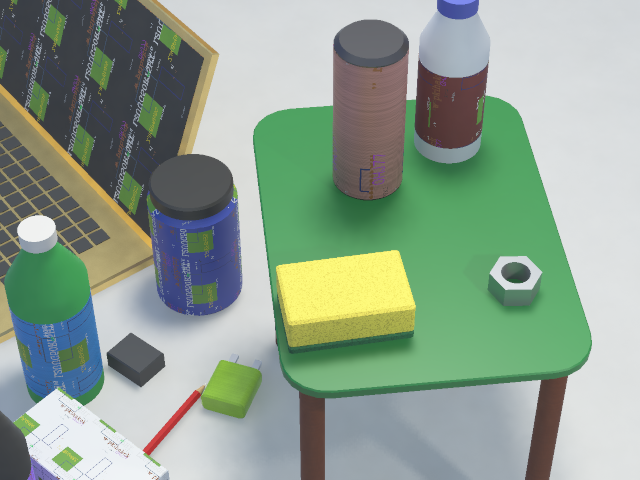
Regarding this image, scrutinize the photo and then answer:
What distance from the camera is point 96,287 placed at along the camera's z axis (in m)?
1.374

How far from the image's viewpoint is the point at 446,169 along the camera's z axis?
44.57 inches

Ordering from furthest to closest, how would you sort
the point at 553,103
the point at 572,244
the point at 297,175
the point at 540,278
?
the point at 553,103 > the point at 572,244 > the point at 297,175 > the point at 540,278

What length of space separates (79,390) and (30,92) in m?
0.391

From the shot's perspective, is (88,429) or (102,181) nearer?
(88,429)

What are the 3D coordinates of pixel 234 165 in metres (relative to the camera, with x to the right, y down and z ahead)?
(-0.087, -0.076, 1.508)

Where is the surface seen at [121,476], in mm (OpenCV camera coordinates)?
(-153, 182, 1140)

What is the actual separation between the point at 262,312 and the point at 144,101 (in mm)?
225

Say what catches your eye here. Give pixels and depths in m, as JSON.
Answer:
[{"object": "sponge", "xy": [345, 301], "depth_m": 0.992}, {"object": "charger", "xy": [232, 387], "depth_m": 1.275}]

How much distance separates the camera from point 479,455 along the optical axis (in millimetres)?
1249

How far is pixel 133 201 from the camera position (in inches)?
55.74

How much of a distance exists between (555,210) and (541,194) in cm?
35.4

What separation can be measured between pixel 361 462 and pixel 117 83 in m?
0.437

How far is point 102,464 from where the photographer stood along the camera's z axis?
1.148 m

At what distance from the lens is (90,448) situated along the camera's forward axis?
1159 mm

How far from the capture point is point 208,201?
50.00 inches

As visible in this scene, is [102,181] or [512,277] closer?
[512,277]

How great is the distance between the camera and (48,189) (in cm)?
146.4
